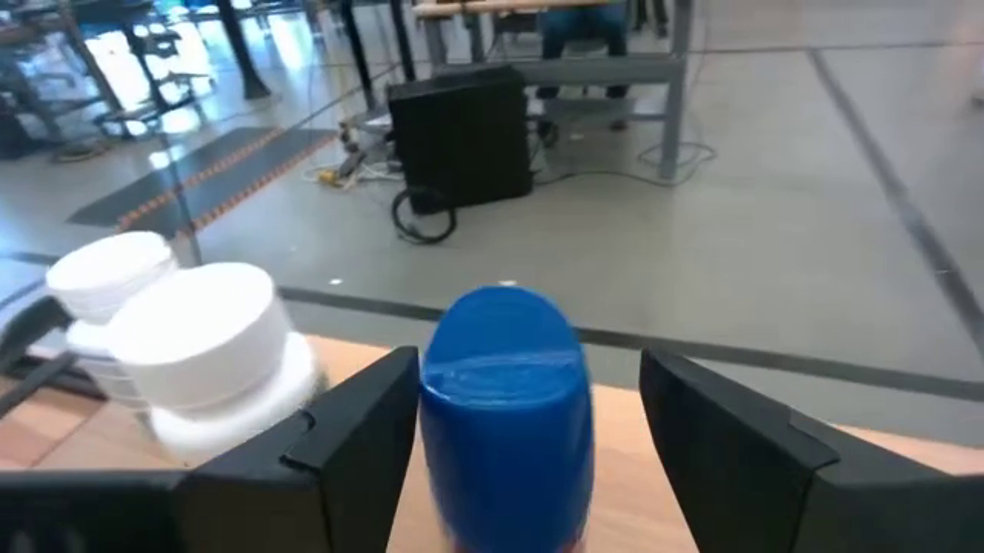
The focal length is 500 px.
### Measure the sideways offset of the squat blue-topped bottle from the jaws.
0.008 m to the left

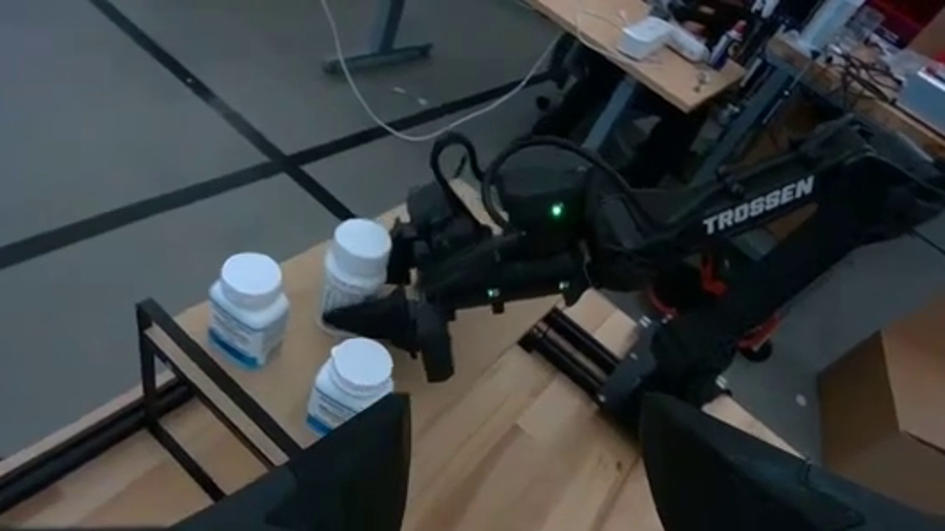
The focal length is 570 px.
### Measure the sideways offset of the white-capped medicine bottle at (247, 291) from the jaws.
0.167 m to the left

